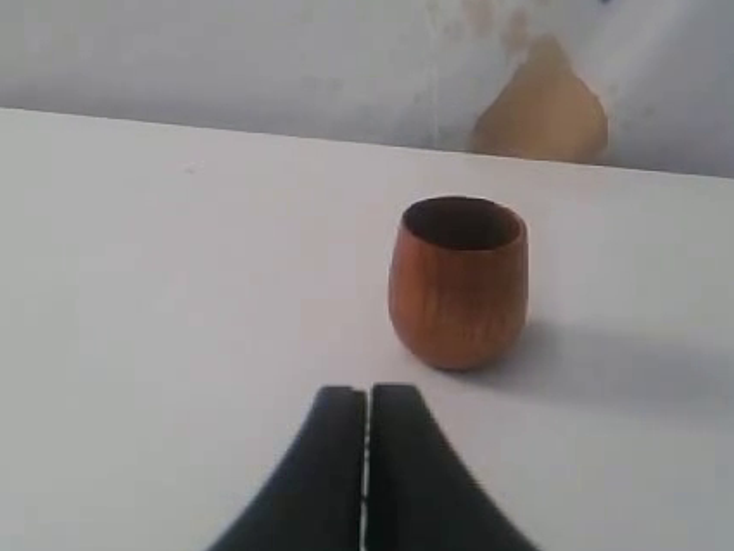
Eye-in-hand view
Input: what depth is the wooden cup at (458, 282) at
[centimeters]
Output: around 42.6 cm
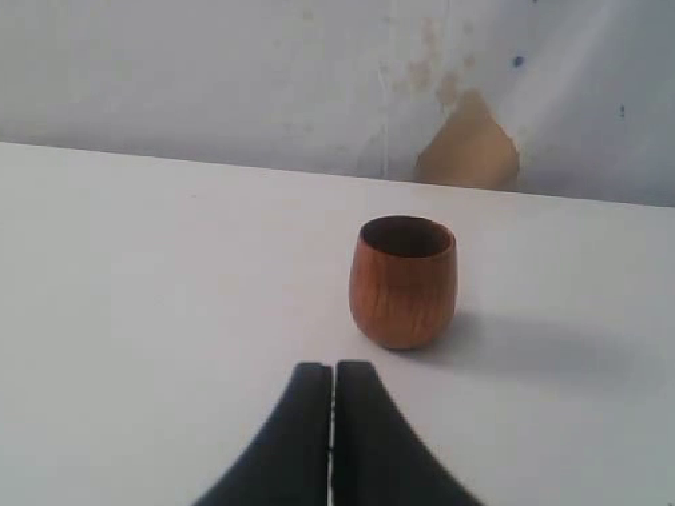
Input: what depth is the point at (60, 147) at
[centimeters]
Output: around 82.1 cm
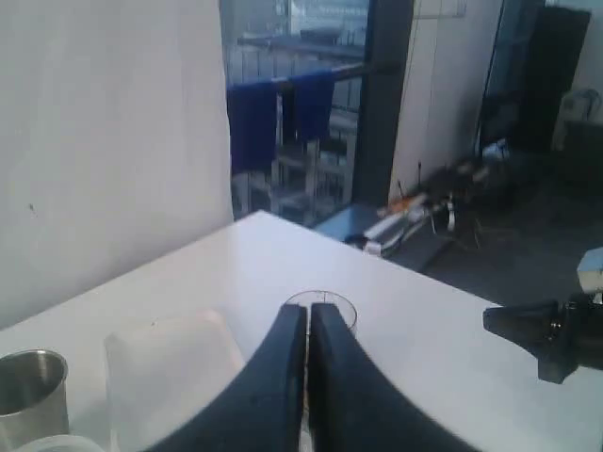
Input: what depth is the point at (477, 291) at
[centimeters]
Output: around 219.5 cm
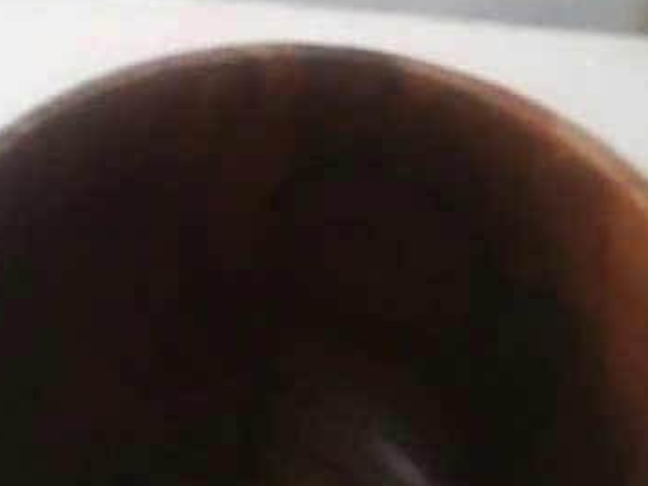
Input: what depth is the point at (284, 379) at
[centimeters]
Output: around 13.2 cm
